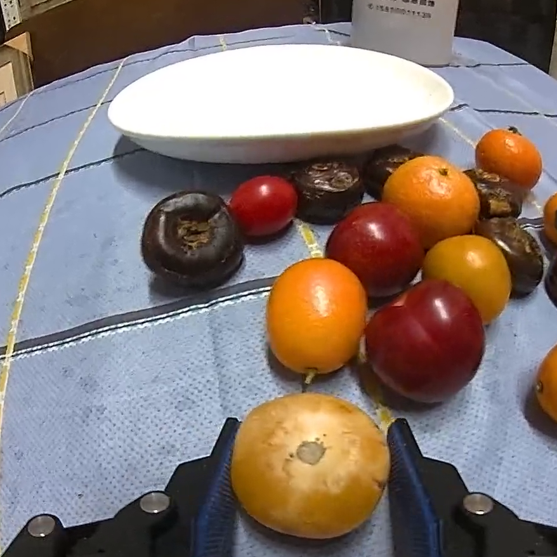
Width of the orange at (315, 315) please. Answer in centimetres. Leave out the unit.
3.3
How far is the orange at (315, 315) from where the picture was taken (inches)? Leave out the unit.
4.8
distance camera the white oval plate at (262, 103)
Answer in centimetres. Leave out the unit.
27.7
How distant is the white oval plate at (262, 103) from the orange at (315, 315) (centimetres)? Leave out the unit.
24.3
